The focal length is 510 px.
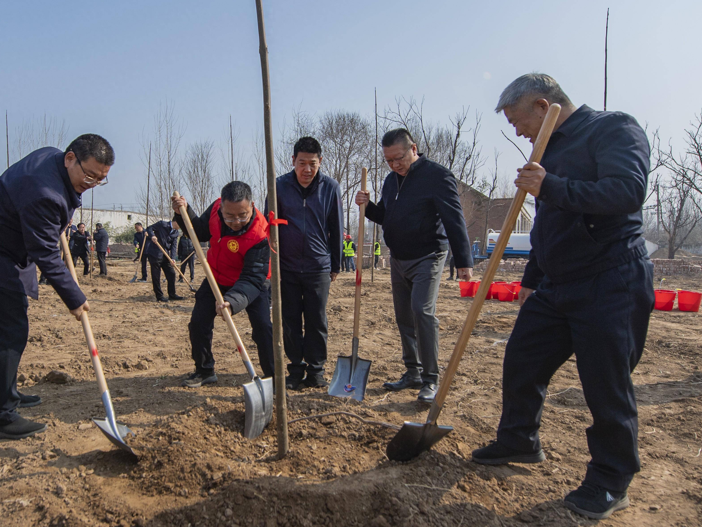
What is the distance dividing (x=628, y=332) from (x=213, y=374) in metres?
2.99

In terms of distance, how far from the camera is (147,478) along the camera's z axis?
7.64 ft

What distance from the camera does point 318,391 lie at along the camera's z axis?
147 inches

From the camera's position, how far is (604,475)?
82.9 inches

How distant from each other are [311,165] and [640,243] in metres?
2.22

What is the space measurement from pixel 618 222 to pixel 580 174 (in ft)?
0.82

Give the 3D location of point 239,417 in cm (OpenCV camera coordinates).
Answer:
(-64, 89, 296)

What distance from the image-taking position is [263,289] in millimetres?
3714

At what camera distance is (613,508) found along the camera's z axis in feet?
6.82

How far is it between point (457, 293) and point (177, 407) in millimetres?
7890

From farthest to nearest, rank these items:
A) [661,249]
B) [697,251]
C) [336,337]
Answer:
[697,251] > [661,249] > [336,337]

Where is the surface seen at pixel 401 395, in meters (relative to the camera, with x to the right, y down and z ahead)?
(0.36, 0.95, 3.67)

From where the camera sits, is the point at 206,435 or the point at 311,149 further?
the point at 311,149

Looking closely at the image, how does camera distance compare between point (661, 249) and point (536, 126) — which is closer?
point (536, 126)

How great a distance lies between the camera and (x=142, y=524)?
78.3 inches

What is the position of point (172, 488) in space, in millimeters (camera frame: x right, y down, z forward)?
(-777, 979, 2234)

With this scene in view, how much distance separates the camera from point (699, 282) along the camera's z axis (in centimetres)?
1334

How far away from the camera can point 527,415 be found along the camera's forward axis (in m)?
2.44

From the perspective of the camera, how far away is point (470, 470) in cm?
240

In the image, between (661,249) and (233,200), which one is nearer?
(233,200)

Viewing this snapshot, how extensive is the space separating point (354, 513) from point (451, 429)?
584 millimetres

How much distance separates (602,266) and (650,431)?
1.58 metres

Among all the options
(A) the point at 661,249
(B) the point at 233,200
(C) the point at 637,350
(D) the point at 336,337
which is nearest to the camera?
(C) the point at 637,350
